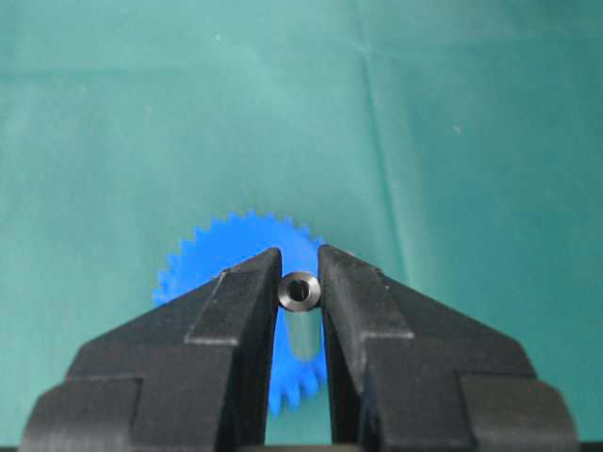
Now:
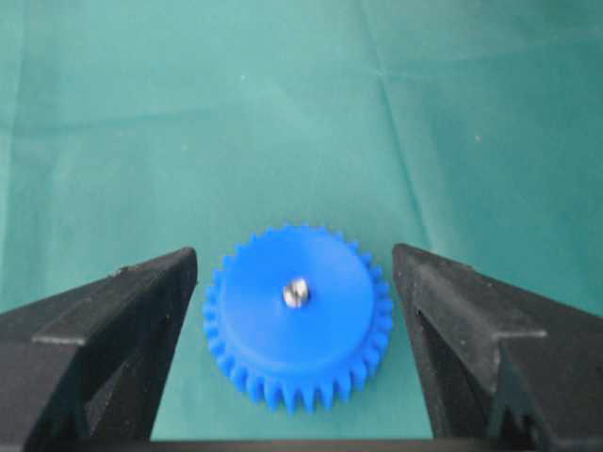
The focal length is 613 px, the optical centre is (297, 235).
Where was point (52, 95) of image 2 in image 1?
[6, 36]
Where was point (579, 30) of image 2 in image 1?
[573, 23]
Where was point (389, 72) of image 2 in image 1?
[373, 49]
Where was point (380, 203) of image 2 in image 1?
[350, 192]
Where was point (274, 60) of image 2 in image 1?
[252, 22]
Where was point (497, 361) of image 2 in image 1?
on the gripper
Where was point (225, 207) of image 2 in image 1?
[189, 181]
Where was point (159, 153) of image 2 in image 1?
[122, 114]
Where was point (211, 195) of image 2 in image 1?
[174, 166]
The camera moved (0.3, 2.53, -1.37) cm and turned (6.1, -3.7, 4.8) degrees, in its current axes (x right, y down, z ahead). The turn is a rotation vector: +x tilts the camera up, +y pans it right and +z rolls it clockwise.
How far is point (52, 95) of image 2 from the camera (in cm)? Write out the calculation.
Same point in image 1: (6, 36)
Lens distortion: small
Corrected for the turn = (6, 36) rotated by (-6.1, 3.7, -4.8) degrees = (48, 132)
Parallax in y = 132 − 95 = 37 px
Pixels from centre = 132 − 235 = -103 px
Depth = (focal length × move down − pixels from centre × move ahead) / parallax = (613 × 2.53 − (-103) × (-1.37)) / 37 = (1550.89 − 141.11) / 37 = 1409.78 / 37 = 38.1 cm
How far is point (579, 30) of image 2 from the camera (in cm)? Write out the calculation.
Same point in image 1: (573, 23)
Lens distortion: small
Corrected for the turn = (573, 23) rotated by (-6.1, 3.7, -4.8) degrees = (596, 65)
Parallax in y = 65 − 30 = 35 px
Pixels from centre = 65 − 235 = -170 px
Depth = (focal length × move down − pixels from centre × move ahead) / parallax = (613 × 2.53 − (-170) × (-1.37)) / 35 = (1550.89 − 232.9) / 35 = 1317.99 / 35 = 37.7 cm
